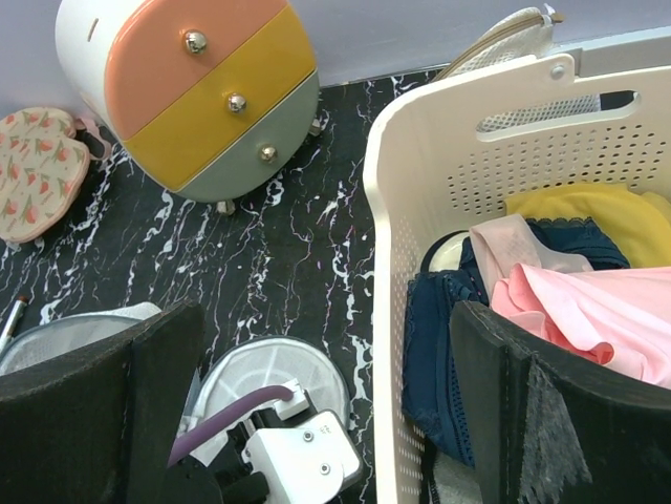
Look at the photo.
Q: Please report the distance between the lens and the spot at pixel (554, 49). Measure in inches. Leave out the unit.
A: 11.8
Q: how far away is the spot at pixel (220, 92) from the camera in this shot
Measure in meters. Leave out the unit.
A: 0.467
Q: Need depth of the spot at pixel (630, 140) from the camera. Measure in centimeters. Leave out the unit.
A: 34.2
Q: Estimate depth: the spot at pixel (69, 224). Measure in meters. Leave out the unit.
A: 0.692
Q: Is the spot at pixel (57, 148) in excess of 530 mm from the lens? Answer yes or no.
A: Yes.
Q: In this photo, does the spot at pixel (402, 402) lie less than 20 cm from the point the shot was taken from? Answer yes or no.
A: No.
